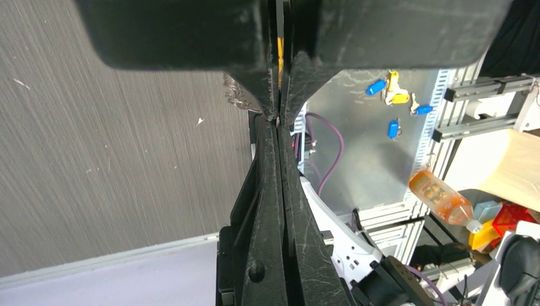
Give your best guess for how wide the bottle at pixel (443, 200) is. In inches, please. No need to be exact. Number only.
3
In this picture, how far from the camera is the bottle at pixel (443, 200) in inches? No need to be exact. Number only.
28
